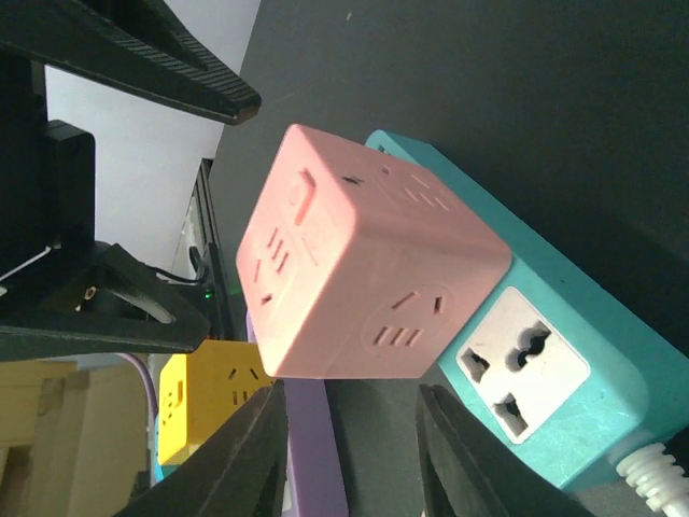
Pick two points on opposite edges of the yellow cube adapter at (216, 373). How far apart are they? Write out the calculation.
True size ≈ 7.5 cm
Edges: (158, 426), (250, 343)
Size in pixels = √((250 − 158)² + (426 − 343)²) = 124 px
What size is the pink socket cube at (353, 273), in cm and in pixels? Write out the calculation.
True size ≈ 8.1 cm
Edges: (246, 231), (466, 319)
Size in pixels = √((466 − 246)² + (319 − 231)²) = 237 px
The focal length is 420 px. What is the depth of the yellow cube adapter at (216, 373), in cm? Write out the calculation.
Depth = focal length × true size ÷ size in pixels = 420 × 7.5 ÷ 124 = 25.4 cm
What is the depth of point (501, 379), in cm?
12.5
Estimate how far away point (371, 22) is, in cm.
27.7
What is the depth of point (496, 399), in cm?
12.5
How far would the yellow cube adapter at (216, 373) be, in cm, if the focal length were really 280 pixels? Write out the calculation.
Depth = focal length × true size ÷ size in pixels = 280 × 7.5 ÷ 124 = 16.9 cm
